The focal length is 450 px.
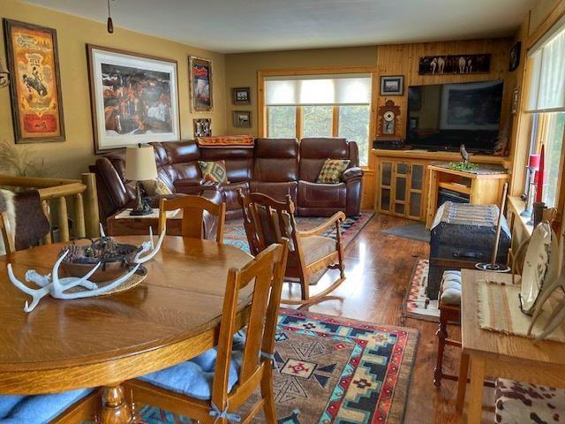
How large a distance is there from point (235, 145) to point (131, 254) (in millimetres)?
5130

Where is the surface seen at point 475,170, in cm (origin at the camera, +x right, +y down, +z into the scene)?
(209, -45, 493)

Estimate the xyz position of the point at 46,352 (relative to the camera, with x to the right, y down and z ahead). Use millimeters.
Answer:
(-632, 377, 1215)

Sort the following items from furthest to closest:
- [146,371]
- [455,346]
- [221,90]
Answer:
[221,90] → [455,346] → [146,371]

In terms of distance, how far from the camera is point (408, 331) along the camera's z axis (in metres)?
2.89

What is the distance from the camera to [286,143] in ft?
22.2

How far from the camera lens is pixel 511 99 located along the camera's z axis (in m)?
5.75

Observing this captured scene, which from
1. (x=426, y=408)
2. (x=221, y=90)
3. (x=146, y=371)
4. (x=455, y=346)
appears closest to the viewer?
(x=146, y=371)

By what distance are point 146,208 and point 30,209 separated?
1368mm

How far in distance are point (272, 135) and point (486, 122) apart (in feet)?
10.9

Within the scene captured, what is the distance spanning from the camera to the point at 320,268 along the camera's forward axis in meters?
3.39

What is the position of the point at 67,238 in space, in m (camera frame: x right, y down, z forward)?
(-1.55, 0.19, 3.27)

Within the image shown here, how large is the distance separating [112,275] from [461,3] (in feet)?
13.1

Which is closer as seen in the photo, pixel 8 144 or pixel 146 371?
pixel 146 371

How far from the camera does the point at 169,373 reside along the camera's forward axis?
5.12 ft

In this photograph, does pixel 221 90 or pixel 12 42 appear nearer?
pixel 12 42

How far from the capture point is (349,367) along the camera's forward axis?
2.48 m

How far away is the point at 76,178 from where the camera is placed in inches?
195

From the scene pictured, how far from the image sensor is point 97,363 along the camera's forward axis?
1.21 metres

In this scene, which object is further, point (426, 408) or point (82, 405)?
point (426, 408)

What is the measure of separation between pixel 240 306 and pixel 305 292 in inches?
69.5

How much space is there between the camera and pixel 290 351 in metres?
2.65

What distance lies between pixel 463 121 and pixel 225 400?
5.35m
